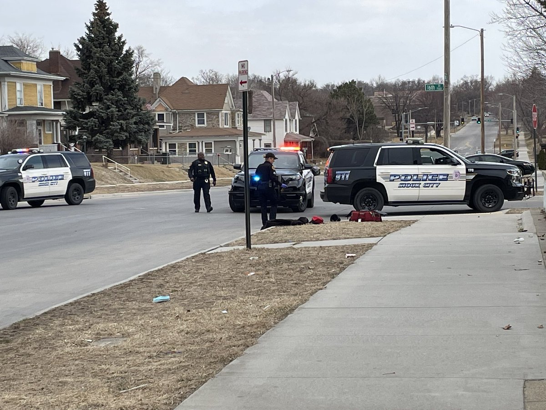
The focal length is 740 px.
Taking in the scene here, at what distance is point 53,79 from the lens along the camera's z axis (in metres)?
58.8

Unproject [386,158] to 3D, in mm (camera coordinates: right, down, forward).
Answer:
(3015, -1234, 19469)

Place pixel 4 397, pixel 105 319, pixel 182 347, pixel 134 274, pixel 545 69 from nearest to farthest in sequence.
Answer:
1. pixel 4 397
2. pixel 182 347
3. pixel 105 319
4. pixel 134 274
5. pixel 545 69

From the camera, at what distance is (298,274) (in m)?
9.99

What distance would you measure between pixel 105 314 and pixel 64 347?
143cm

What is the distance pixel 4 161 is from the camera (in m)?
25.5

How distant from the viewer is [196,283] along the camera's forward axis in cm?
965

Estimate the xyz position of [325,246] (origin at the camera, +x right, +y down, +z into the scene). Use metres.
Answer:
(0.91, 0.71, 12.77)

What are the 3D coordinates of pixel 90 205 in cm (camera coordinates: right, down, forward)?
(-678, 1, 2733)

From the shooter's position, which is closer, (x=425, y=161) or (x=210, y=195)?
(x=425, y=161)

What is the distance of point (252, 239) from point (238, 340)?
7858 mm

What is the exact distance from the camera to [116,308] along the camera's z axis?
834cm

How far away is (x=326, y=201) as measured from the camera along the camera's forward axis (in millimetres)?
19938

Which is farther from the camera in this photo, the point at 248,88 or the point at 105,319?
the point at 248,88

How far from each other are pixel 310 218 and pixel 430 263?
9571 mm

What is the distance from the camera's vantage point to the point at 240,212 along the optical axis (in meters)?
22.0

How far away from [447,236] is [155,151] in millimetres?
54930

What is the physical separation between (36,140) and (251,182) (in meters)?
34.5

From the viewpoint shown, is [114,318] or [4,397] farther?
[114,318]

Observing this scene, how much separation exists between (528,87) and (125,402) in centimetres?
2290

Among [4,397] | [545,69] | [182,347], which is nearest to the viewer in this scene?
[4,397]

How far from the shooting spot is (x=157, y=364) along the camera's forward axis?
584 cm

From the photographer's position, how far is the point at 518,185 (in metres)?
19.2
